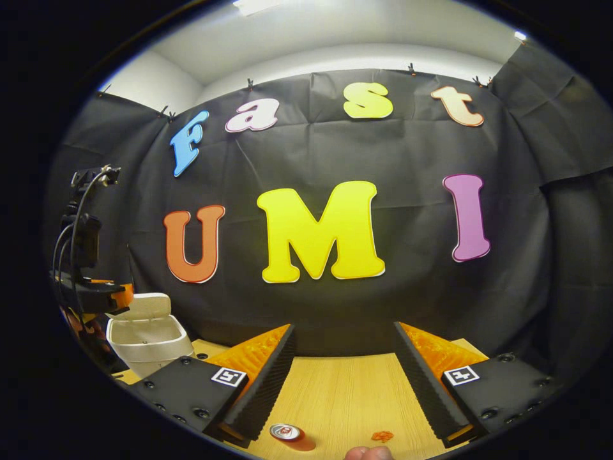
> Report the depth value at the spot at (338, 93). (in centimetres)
65.0 centimetres
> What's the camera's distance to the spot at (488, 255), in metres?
0.462 metres
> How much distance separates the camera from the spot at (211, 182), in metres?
0.691 metres
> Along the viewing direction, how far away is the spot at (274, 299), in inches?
23.7 inches
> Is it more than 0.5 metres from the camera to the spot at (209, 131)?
yes
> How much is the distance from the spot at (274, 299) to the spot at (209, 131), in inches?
32.1 inches
